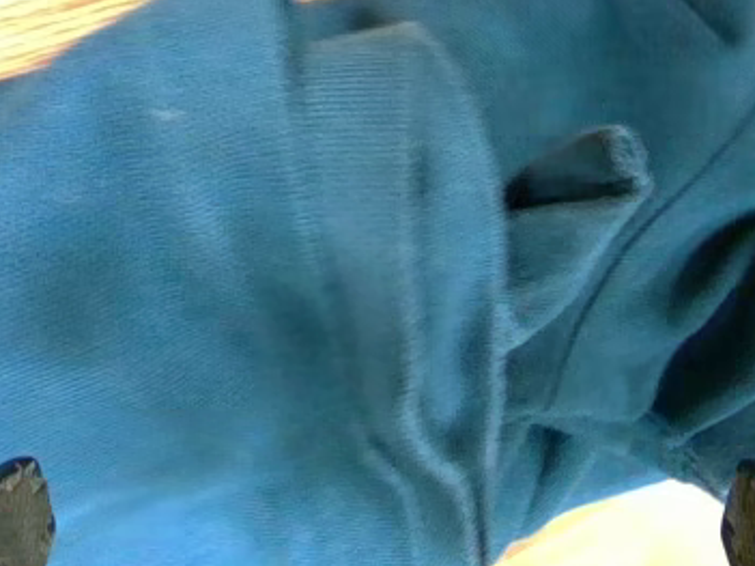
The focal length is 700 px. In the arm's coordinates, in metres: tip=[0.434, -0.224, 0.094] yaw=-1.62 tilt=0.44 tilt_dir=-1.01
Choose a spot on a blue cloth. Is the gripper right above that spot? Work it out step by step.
Blue cloth: at (312, 308)
Spot straight below the gripper: (250, 295)
Offset right in the image ≈ 0.005 m
Offset up in the image ≈ 0.010 m
Image right, in the arm's axes = (cos(yaw), sin(yaw)) = (cos(-1.62), sin(-1.62)) = (-0.049, -0.999)
Image up, in the arm's axes = (-sin(yaw), cos(yaw)) = (0.999, -0.049)
Move = offset right · image right + offset up · image up = 0.005 · (-0.049, -0.999) + 0.010 · (0.999, -0.049) = (0.010, -0.005) m
Target = tip + move = (0.434, -0.224) + (0.010, -0.005) = (0.444, -0.229) m
Length of the move = √(0.010² + (-0.005)²) = 0.011 m
Lined up (within 0.02 m)? 0.011 < 0.02, so yes
